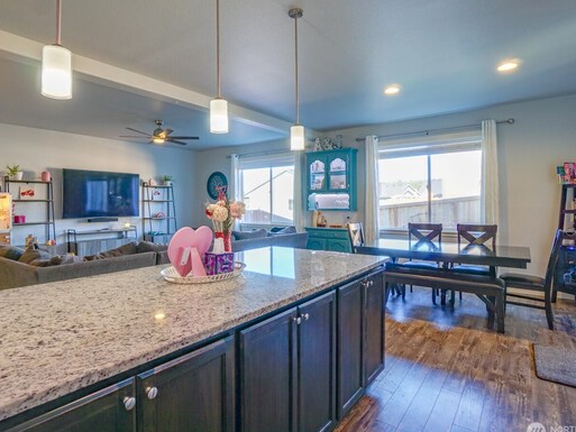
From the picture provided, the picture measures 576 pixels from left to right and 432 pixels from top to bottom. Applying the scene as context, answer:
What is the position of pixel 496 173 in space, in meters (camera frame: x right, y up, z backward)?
(2.88, 0.60, -4.94)

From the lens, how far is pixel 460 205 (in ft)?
17.6

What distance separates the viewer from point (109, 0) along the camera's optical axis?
2181mm

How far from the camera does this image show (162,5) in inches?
89.4

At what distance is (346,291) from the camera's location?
193 cm

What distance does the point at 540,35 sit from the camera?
2.97m

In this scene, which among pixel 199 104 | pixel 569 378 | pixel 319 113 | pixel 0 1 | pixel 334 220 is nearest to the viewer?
pixel 0 1

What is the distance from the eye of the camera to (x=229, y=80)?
368 cm

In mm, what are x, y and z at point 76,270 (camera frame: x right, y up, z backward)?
(-1645, -428, -2499)

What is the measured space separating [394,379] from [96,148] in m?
6.40

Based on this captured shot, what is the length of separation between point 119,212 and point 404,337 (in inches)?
223

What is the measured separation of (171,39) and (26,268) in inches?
84.5

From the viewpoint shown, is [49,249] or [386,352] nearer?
[386,352]

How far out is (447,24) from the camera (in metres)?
2.71

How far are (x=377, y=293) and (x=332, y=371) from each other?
719 mm

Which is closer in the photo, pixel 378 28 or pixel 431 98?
pixel 378 28

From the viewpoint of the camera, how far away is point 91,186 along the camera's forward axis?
6076 mm

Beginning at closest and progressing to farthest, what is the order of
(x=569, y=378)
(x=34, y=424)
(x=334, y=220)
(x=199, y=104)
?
1. (x=34, y=424)
2. (x=569, y=378)
3. (x=199, y=104)
4. (x=334, y=220)

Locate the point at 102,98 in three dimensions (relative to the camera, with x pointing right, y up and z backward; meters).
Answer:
(-2.29, 1.46, -3.99)

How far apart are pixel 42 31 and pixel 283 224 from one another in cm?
525

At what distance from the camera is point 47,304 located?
1289 millimetres

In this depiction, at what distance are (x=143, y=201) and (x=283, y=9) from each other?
18.9ft

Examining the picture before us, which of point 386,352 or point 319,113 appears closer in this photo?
point 386,352
